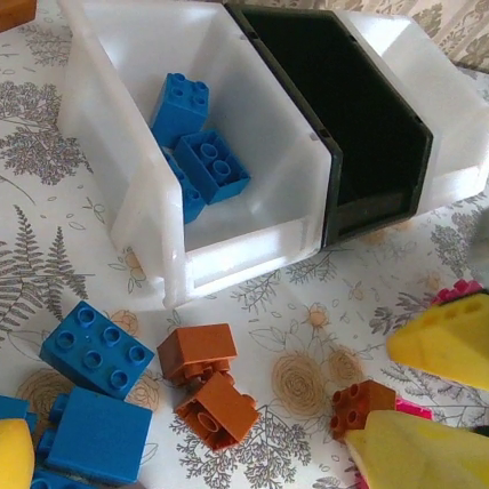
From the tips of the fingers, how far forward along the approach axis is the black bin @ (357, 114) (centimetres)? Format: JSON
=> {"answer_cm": 32.3}
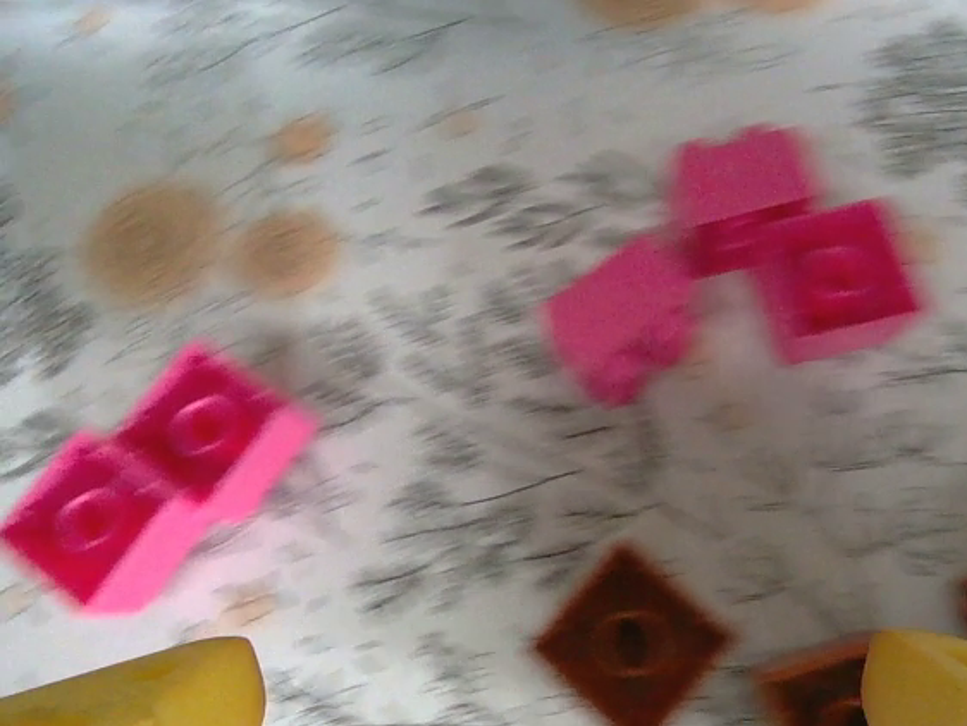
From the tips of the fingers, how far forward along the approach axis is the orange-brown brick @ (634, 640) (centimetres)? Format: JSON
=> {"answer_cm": 3.9}
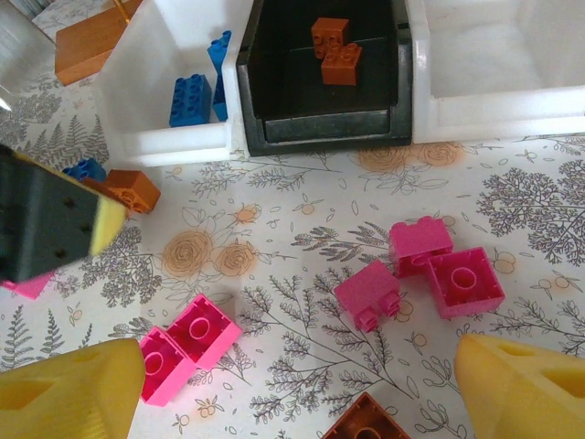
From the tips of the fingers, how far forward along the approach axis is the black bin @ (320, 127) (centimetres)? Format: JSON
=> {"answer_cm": 19.4}
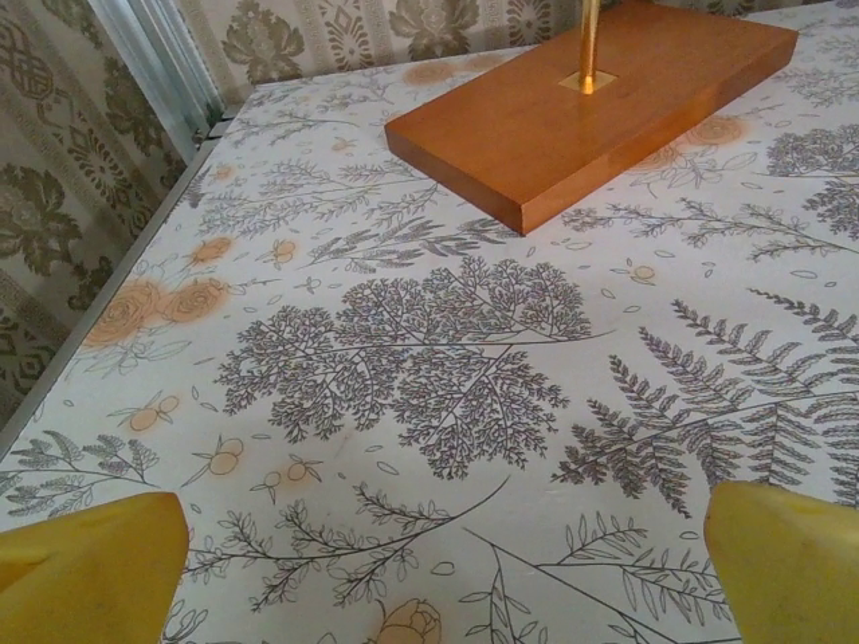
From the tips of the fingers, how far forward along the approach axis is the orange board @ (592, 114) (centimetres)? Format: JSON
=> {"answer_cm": 22.6}
